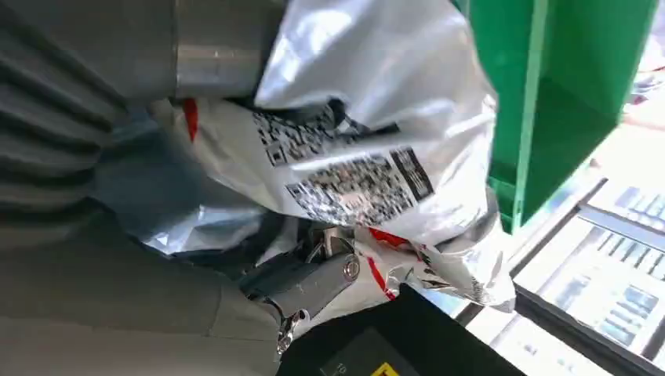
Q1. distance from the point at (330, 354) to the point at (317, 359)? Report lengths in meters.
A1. Straight line: 0.010 meters.

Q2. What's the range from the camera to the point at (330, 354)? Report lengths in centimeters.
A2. Close to 24.8 centimeters.

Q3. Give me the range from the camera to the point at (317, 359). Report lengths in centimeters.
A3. Close to 24.6 centimeters.

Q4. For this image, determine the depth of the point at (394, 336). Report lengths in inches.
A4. Its depth is about 9.7 inches.

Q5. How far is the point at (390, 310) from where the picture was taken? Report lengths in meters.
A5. 0.264 meters or so.

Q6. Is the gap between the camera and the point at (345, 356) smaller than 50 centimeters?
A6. yep

